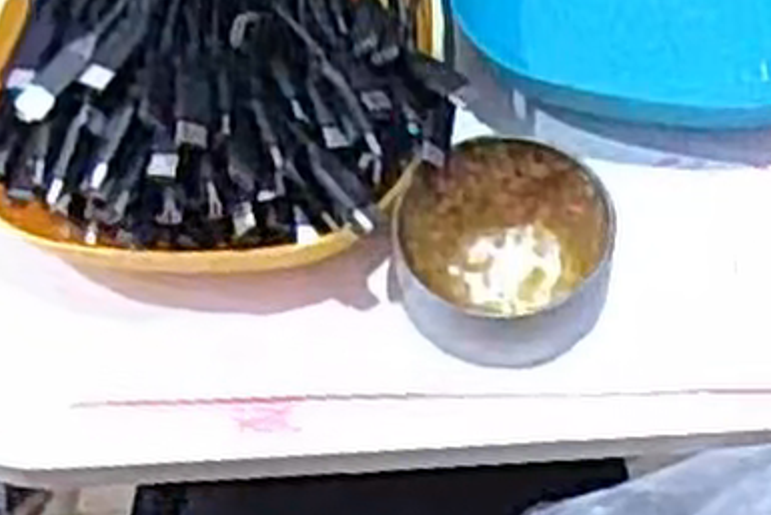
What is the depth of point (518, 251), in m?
0.439
